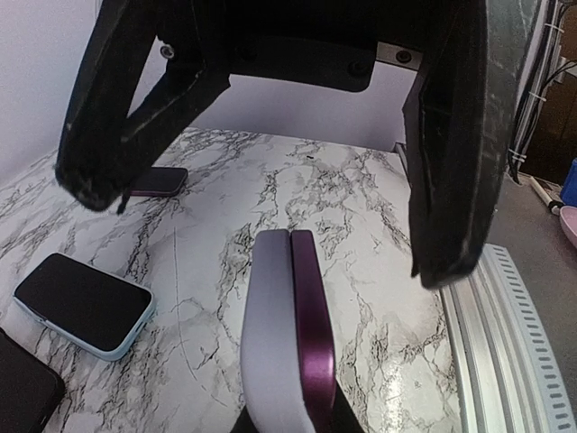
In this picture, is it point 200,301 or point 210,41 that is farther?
point 200,301

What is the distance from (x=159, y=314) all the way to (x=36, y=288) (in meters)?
0.134

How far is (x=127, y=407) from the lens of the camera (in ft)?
0.538

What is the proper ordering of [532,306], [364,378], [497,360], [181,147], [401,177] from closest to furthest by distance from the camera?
[364,378], [497,360], [532,306], [401,177], [181,147]

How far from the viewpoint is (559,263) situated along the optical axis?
333mm

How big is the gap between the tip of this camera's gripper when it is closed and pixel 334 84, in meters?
0.108

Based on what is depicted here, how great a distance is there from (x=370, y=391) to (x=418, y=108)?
0.267 feet

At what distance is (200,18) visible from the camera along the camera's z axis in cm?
7.5

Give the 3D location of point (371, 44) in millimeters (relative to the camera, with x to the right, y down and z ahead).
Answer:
(28, -64, 95)

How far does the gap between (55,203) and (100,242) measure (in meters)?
0.145

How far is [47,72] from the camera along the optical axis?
44.3cm

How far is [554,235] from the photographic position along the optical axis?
0.393 metres

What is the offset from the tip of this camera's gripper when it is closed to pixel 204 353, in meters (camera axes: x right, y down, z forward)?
(-0.070, 0.046, 0.118)

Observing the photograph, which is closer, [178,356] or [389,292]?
[178,356]

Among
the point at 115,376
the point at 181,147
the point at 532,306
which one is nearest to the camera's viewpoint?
the point at 115,376

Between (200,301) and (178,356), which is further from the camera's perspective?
(200,301)

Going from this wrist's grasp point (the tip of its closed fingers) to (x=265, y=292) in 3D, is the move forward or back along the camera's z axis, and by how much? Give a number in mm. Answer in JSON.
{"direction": "back", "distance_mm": 26}

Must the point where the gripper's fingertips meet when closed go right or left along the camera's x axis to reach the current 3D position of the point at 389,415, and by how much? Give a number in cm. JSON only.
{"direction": "right", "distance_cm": 2.2}

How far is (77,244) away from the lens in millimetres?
289

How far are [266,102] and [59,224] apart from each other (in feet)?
1.563

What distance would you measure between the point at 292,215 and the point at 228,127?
0.400m

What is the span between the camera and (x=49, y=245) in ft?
0.918

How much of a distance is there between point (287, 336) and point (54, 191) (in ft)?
1.613

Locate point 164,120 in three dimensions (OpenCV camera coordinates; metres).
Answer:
(-0.034, -0.027, 0.073)

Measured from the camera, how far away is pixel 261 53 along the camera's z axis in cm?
10.3

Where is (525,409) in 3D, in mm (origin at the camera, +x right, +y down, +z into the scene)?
(194, 157, 171)

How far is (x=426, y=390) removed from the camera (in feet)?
0.637
